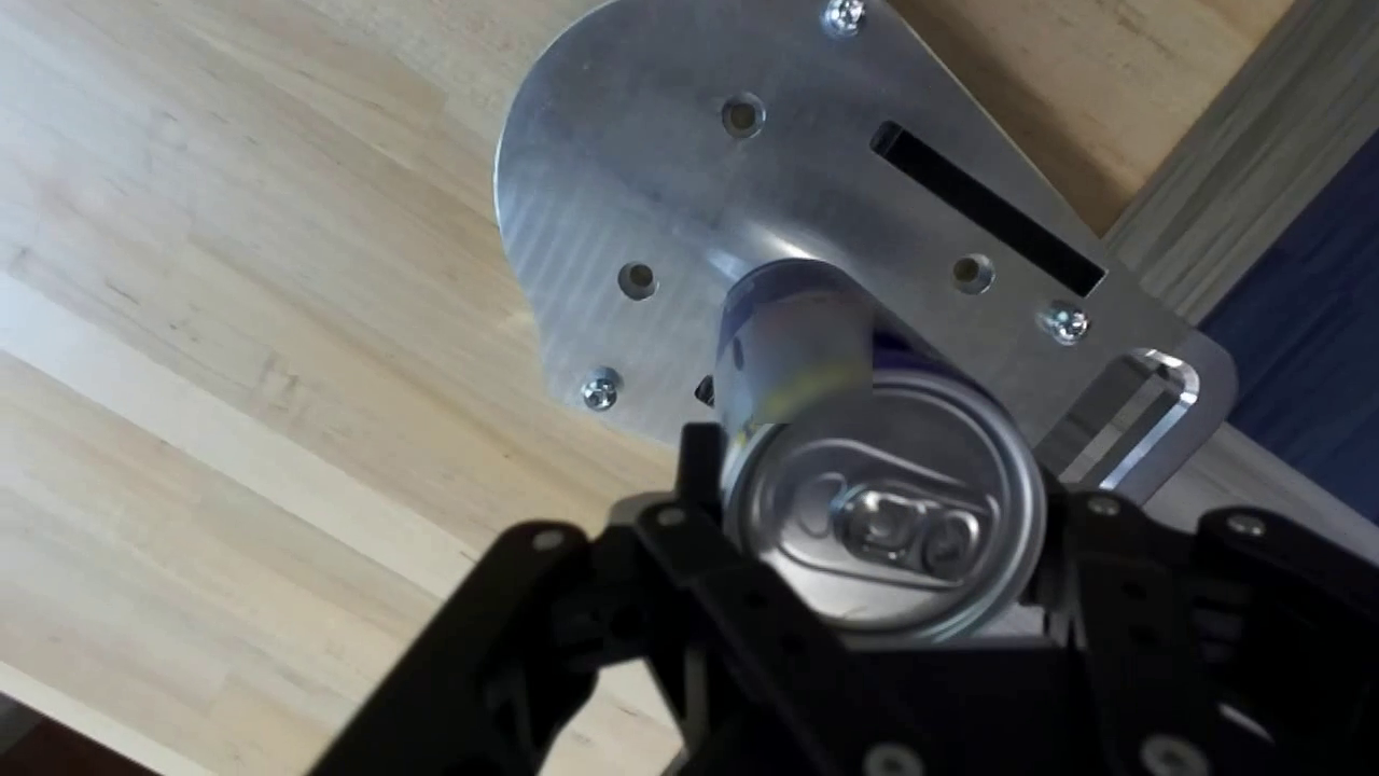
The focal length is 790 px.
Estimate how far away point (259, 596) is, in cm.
38.3
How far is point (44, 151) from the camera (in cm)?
32.1
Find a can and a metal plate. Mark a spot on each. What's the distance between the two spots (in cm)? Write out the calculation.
Can: pixel (883, 481), depth ≈ 13.9 cm
Metal plate: pixel (629, 184), depth ≈ 28.8 cm
Offset in the image plane ≈ 10.8 cm
Depth offset = 28.8 − 13.9 = 14.9 cm
Straight-line distance = √(offset in the image plane² + depth offset²) = √(10.8² + 14.9²) = 18.4 cm
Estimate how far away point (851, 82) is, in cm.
27.3
